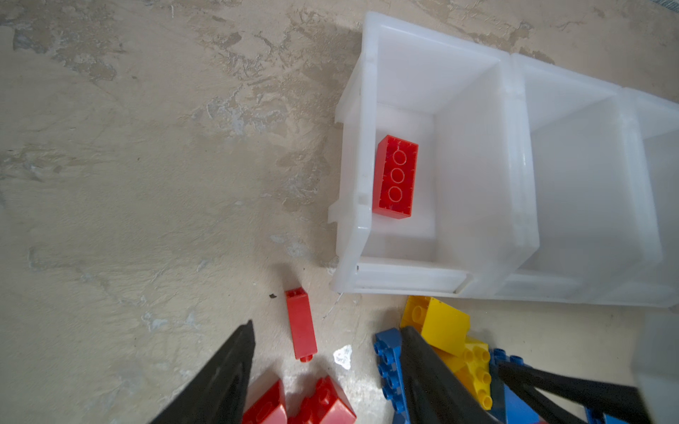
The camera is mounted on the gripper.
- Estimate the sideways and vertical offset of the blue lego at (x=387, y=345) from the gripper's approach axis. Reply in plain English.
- Move 0.048 meters right and 0.086 meters down.
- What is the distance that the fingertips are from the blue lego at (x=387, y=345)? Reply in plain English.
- 0.114 meters.
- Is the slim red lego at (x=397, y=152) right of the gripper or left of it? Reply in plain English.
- It's right for the slim red lego at (x=397, y=152).
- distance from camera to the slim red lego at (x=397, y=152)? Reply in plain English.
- Around 0.212 meters.
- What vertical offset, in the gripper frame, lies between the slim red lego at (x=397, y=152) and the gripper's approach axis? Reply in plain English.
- Should be 0.032 meters up.
